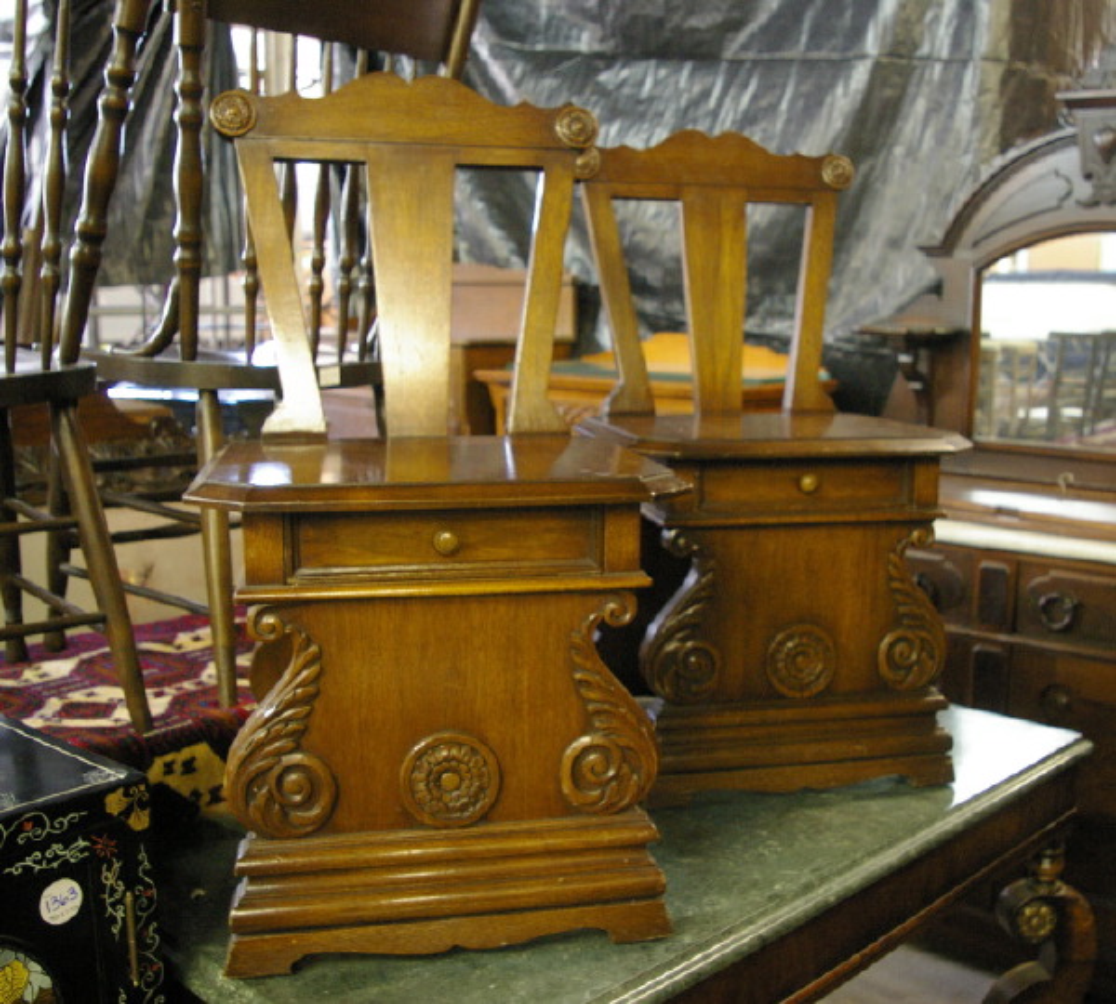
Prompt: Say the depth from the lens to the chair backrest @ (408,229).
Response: 2.18 metres

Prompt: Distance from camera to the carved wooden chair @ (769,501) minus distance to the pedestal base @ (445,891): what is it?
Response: 0.33 metres

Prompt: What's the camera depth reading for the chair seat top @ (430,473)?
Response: 1.90 metres

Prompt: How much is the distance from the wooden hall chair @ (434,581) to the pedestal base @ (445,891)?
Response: 0.31 metres

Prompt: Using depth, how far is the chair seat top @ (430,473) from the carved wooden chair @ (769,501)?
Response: 0.50 metres

